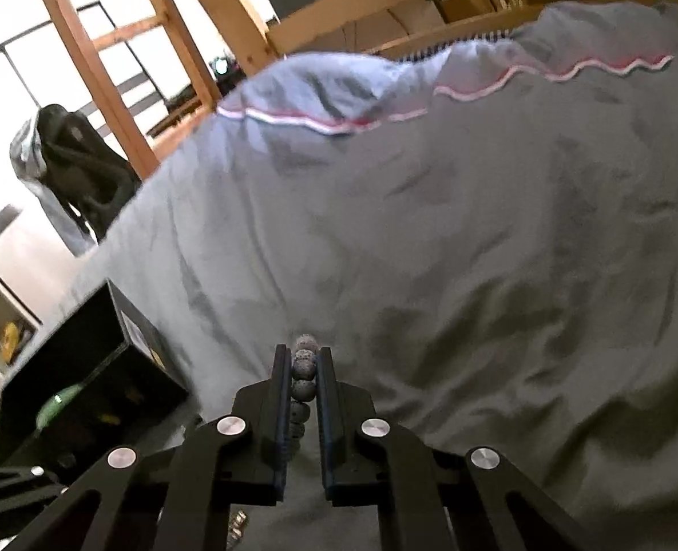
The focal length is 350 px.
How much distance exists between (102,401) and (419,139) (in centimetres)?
31.4

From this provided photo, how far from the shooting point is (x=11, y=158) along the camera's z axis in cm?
84.7

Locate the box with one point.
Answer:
(87, 379)

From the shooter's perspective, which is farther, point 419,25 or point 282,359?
point 419,25

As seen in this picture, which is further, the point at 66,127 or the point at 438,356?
the point at 66,127

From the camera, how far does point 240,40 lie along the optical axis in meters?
0.64

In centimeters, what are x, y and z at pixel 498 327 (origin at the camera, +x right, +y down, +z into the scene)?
(7.0, 2.2, 14.2)

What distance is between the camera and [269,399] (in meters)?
0.09

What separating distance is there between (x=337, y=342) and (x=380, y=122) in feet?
0.87

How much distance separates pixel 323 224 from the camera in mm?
261

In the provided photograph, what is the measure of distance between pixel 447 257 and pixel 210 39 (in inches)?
93.89

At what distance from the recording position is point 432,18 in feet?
4.28

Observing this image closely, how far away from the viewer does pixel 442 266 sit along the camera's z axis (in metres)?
0.18

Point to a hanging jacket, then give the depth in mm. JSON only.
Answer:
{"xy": [71, 172], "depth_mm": 1070}

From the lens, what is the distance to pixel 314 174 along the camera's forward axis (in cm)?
33.5

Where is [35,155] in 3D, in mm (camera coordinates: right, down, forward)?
(-1136, -463, 910)

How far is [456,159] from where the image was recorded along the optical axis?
0.23 meters

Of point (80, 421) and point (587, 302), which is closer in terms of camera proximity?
point (587, 302)

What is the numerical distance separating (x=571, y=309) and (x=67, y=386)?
0.39 m
